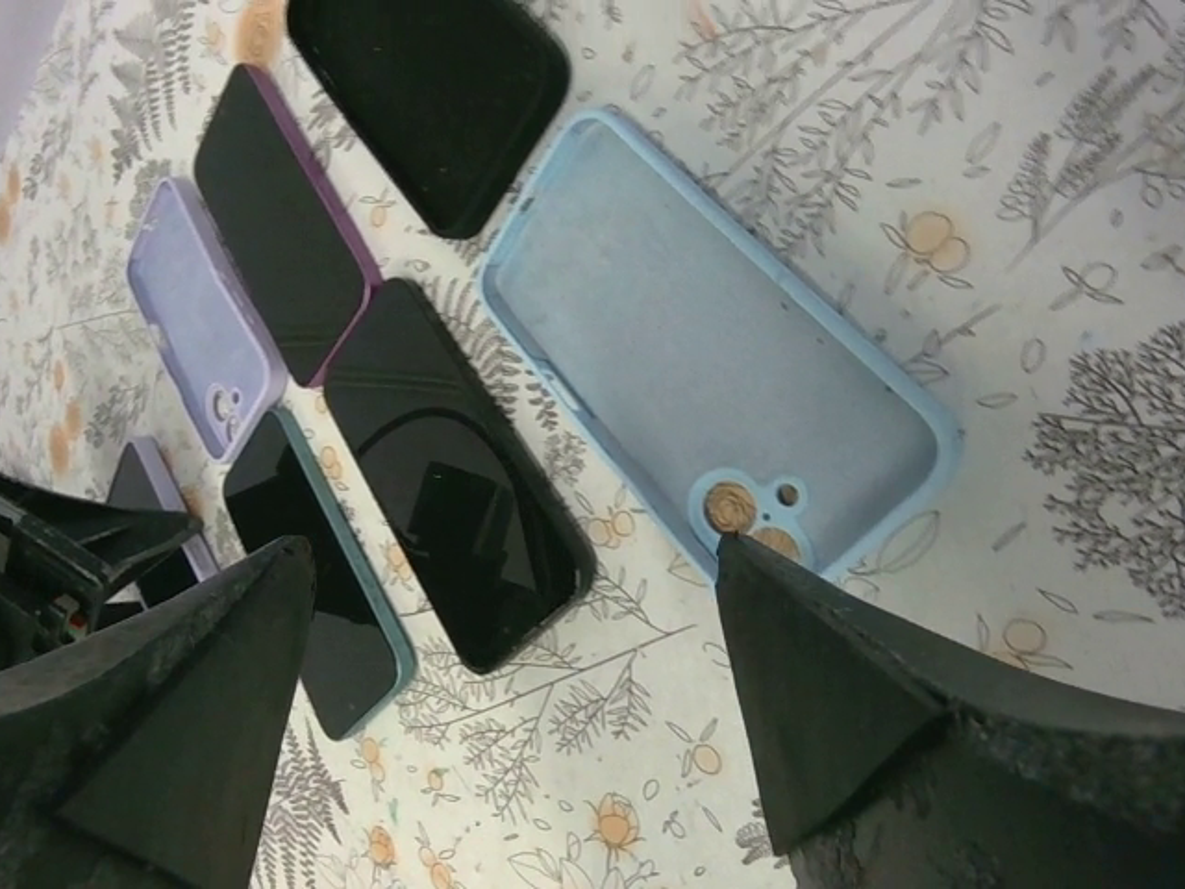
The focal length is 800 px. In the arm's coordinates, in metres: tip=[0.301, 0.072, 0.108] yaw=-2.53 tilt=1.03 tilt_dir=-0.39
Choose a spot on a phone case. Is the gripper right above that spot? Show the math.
Phone case: pixel (773, 436)
Where the gripper would land: (755, 498)
Gap right in the picture ≈ 0.005 m
Gap up in the picture ≈ 0.018 m
Picture right, in the arm's axes = (cos(yaw), sin(yaw)) = (cos(-2.53), sin(-2.53)) = (-0.819, -0.574)
Picture up, in the arm's axes = (-sin(yaw), cos(yaw)) = (0.574, -0.819)
Move = gap right · picture right + gap up · picture up = 0.005 · (-0.819, -0.574) + 0.018 · (0.574, -0.819) = (0.006, -0.018) m
Target = tip + move = (0.301, 0.072) + (0.006, -0.018) = (0.307, 0.054) m
Distance to move = √(0.006² + (-0.018)²) = 0.019 m
Lined up (within 0.02 m)? 0.019 < 0.02, so yes
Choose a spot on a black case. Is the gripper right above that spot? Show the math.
Black case: pixel (441, 73)
Where the gripper would land: (755, 498)
Gap right in the picture ≈ -0.118 m
Gap up in the picture ≈ 0.145 m
Picture right, in the arm's axes = (cos(yaw), sin(yaw)) = (cos(-2.53), sin(-2.53)) = (-0.819, -0.574)
Picture up, in the arm's axes = (-sin(yaw), cos(yaw)) = (0.574, -0.819)
Move = gap right · picture right + gap up · picture up = -0.118 · (-0.819, -0.574) + 0.145 · (0.574, -0.819) = (0.180, -0.051) m
Target = tip + move = (0.301, 0.072) + (0.180, -0.051) = (0.481, 0.021) m
Distance to move = √(0.180² + (-0.051)²) = 0.187 m
Lined up (within 0.02 m)? 0.187 ≥ 0.02, so no
